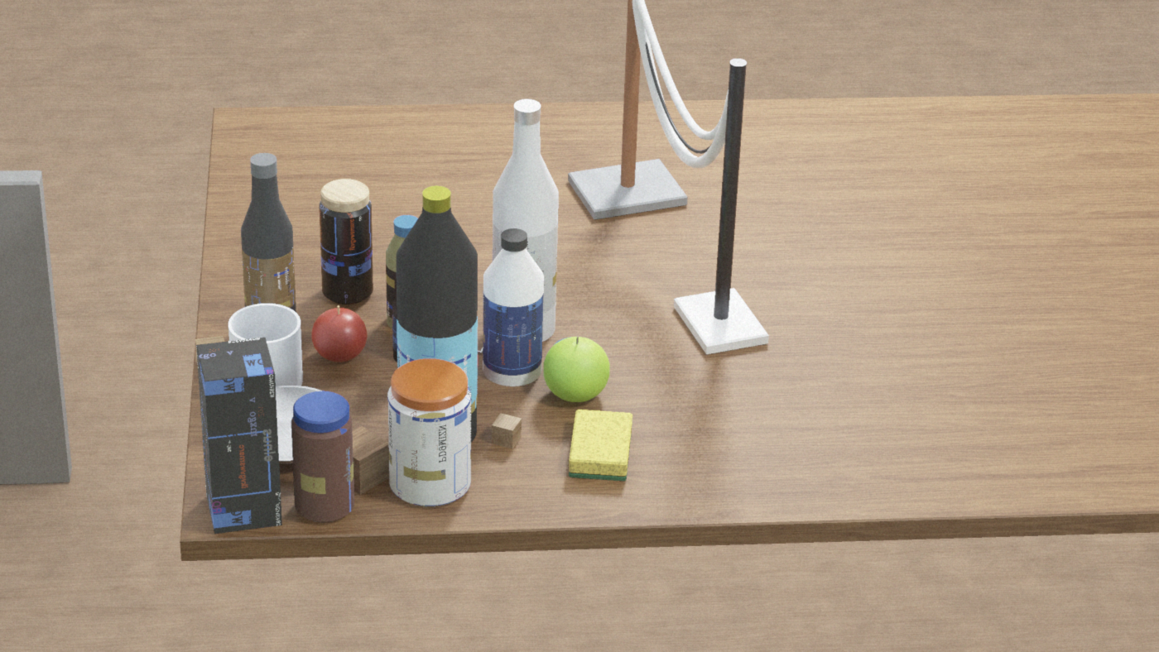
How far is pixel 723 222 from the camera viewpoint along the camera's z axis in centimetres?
301.5

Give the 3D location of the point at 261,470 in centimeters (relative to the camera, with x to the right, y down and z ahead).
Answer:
(-33.4, 15.2, 271.3)

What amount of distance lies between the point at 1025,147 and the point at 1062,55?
2.243 metres

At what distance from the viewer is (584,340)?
116.02 inches

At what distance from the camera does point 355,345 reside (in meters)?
2.992

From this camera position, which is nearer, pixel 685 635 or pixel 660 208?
pixel 660 208

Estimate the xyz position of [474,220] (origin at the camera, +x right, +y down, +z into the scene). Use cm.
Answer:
(-13.3, -13.4, 329.3)

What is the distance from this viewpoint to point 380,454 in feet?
9.206

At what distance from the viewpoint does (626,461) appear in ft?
9.290

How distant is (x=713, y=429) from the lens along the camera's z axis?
292.7 centimetres

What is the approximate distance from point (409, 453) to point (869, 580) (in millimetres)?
1536

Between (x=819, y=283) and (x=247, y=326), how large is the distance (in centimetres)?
71.4

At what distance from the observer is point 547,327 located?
3061mm

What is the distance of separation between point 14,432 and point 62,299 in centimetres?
57.6

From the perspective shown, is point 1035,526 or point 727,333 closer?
point 1035,526

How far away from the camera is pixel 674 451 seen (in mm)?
2890

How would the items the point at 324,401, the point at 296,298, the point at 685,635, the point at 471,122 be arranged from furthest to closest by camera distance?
1. the point at 685,635
2. the point at 471,122
3. the point at 296,298
4. the point at 324,401
